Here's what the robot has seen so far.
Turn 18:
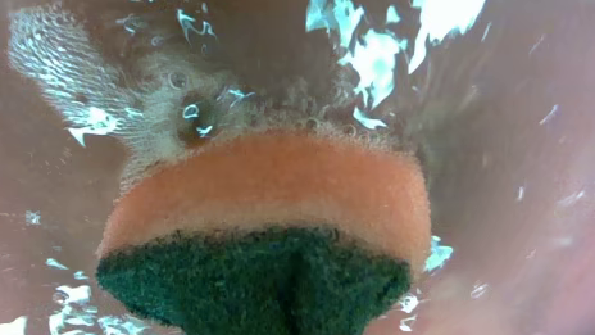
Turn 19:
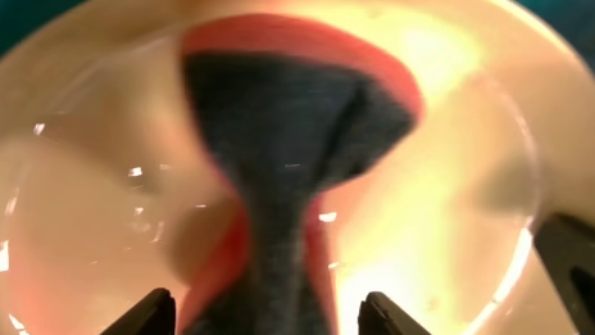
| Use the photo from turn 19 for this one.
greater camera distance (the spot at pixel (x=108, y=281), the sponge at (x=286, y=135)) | The spot at pixel (x=108, y=281) |
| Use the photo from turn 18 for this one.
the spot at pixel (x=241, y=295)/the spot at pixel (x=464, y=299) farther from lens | The spot at pixel (x=464, y=299) |
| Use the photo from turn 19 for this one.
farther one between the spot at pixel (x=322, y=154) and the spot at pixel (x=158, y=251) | The spot at pixel (x=158, y=251) |
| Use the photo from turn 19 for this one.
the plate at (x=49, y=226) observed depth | 11.0 cm |
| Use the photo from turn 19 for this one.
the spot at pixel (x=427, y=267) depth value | 14.1 cm |
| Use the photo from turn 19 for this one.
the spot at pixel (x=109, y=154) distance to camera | 10.3 cm |
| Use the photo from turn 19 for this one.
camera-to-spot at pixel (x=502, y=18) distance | 9.8 cm |
